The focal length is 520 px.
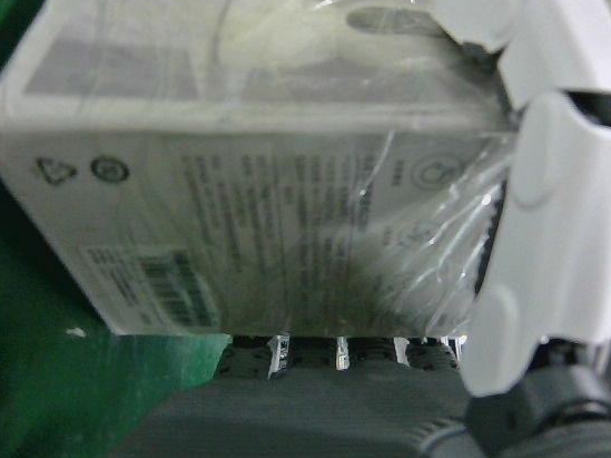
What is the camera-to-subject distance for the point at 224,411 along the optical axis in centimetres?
8.8

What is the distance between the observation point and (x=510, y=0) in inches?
3.07

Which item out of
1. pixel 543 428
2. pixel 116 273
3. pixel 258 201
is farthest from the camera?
pixel 116 273

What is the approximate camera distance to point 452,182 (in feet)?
0.298

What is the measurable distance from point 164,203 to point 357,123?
0.126 ft

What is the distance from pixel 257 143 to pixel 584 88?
0.155ft

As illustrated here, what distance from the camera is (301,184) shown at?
0.091 metres

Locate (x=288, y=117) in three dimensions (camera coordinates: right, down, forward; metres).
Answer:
(-0.003, -0.018, 0.081)

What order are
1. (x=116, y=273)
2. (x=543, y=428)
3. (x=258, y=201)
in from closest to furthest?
(x=543, y=428) → (x=258, y=201) → (x=116, y=273)

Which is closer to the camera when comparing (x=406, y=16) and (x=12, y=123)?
(x=12, y=123)

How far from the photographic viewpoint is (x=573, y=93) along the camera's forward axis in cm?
6.8

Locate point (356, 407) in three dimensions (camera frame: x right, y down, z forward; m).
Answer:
(0.009, 0.031, 0.090)

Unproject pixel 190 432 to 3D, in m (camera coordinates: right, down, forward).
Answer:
(-0.018, 0.032, 0.083)

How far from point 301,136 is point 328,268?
3.9 centimetres

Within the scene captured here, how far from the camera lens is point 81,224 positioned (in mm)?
99

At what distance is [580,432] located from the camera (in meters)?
0.062

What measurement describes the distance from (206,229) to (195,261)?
0.012 m

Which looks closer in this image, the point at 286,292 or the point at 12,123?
the point at 12,123

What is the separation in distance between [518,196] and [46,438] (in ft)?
0.410

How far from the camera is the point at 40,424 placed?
0.421 ft

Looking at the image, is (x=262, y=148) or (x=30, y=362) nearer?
(x=262, y=148)

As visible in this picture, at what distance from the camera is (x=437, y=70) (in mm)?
90

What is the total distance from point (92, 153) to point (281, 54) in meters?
0.036
